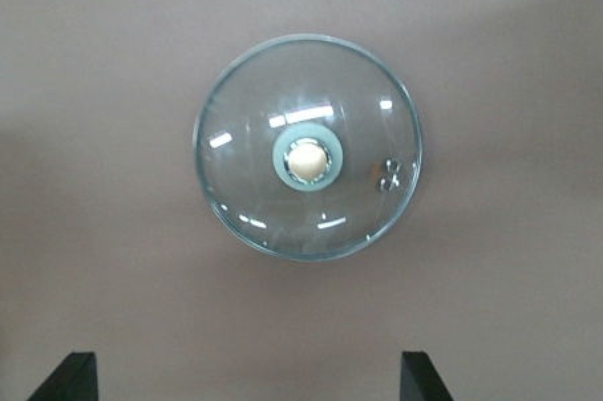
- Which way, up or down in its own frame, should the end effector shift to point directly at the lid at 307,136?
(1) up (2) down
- (1) up
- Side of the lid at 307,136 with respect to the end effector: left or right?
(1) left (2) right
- (2) right
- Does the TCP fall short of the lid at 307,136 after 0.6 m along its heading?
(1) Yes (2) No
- (2) No
